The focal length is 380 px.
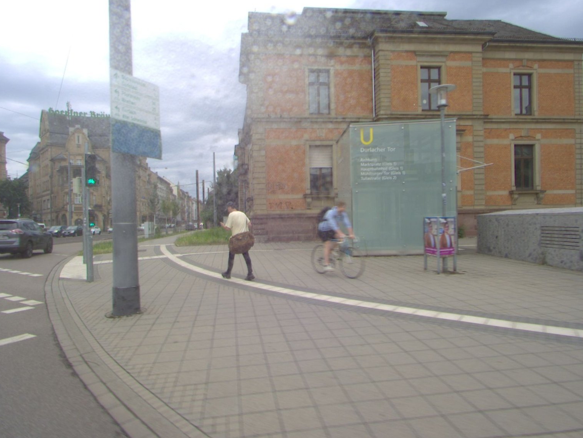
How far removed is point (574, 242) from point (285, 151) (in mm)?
14321

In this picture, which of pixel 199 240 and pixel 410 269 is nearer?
pixel 410 269

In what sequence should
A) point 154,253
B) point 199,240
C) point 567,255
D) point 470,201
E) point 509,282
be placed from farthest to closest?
point 470,201 > point 199,240 > point 154,253 > point 567,255 > point 509,282

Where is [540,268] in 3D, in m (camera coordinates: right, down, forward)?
(5.84, 1.13, 9.31)

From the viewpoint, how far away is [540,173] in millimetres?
23438

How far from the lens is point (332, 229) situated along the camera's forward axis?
854 centimetres

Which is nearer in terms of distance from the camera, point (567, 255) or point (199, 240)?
point (567, 255)

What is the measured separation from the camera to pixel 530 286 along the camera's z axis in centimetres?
726

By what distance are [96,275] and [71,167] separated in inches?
2327

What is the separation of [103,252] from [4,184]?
156 feet

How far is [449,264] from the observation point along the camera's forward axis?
30.1 ft

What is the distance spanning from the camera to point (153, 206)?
3945 cm

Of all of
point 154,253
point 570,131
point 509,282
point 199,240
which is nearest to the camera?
point 509,282

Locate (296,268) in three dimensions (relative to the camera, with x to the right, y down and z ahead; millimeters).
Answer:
(122, 1271, 10101)

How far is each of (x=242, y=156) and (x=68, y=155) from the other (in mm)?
45308

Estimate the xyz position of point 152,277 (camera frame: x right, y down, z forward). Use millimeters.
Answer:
(-3573, 1435, 9417)

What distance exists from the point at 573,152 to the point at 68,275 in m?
27.4

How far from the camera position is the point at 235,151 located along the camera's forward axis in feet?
174

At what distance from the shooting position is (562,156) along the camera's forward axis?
23.7 metres

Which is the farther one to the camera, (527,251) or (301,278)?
(527,251)

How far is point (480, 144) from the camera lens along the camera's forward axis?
21908 millimetres

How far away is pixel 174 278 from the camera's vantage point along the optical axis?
9.17m

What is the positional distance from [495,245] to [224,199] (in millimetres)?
55387
